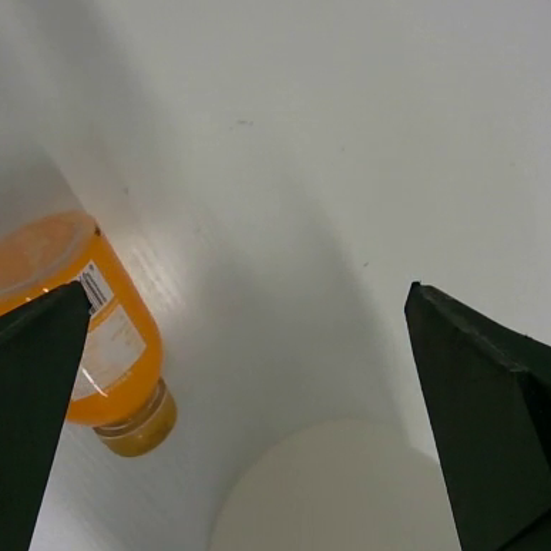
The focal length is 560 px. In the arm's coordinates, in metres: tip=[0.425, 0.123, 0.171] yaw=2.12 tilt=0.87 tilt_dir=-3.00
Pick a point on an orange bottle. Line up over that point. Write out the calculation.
Orange bottle: pixel (120, 396)
Spot straight below the gripper: (126, 237)
Gap right in the image ≈ -0.017 m
Gap up in the image ≈ -0.060 m
Image right, in the arm's axes = (cos(yaw), sin(yaw)) = (cos(2.12), sin(2.12)) = (-0.522, 0.853)
Image up, in the arm's axes = (-sin(yaw), cos(yaw)) = (-0.853, -0.522)
Move = gap right × image right + gap up × image up = -0.017 × (-0.522, 0.853) + (-0.060) × (-0.853, -0.522) = (0.060, 0.017) m
Target = tip + move = (0.425, 0.123) + (0.060, 0.017) = (0.485, 0.140) m
Length of the move = √(0.060² + 0.017²) = 0.062 m
Lined up already (within 0.02 m)? 0.062 ≥ 0.02, so no
